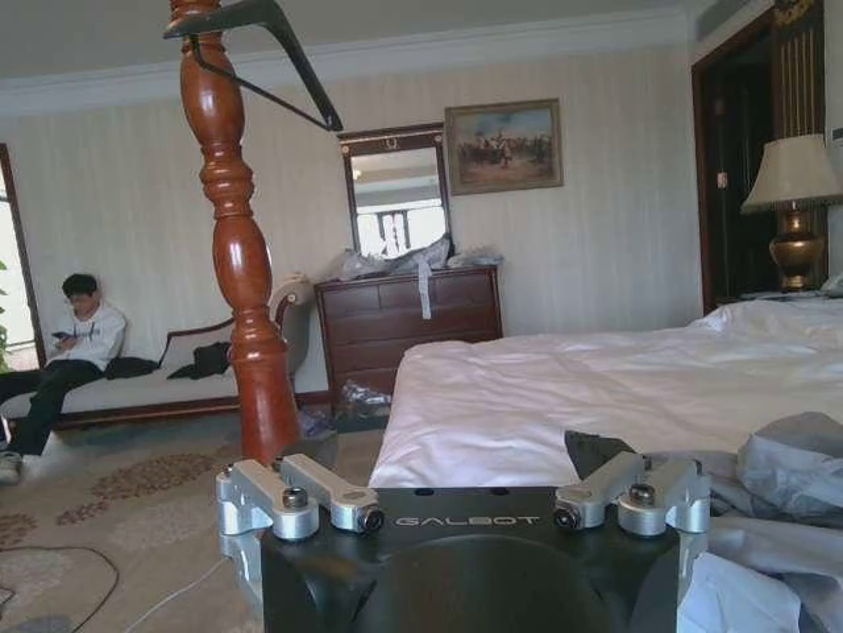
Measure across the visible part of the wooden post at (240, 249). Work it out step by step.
Real size ≈ 7.1 cm
Opposite edges: (214, 254), (265, 246)
Size in pixels = √((265 − 214)² + (254 − 246)²) = 52 px
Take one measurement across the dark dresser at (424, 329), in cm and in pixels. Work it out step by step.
Real size ≈ 115.2 cm
Opposite edges: (323, 344), (499, 319)
Size in pixels = √((499 − 323)² + (344 − 319)²) = 178 px
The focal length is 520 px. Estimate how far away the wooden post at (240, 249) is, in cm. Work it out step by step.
Depth = focal length × real size / size in pixels = 520 × 7.1 / 52 = 71.0 cm
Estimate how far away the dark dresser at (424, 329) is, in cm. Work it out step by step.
Depth = focal length × real size / size in pixels = 520 × 115.2 / 178 = 336.5 cm
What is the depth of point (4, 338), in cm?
402.8
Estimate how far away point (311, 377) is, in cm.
389.8
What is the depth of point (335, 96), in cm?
368.5
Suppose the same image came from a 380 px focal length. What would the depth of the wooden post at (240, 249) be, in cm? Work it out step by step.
Depth = focal length × real size / size in pixels = 380 × 7.1 / 52 = 51.9 cm
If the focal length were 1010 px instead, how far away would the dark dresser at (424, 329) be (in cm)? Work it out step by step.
Depth = focal length × real size / size in pixels = 1010 × 115.2 / 178 = 653.7 cm
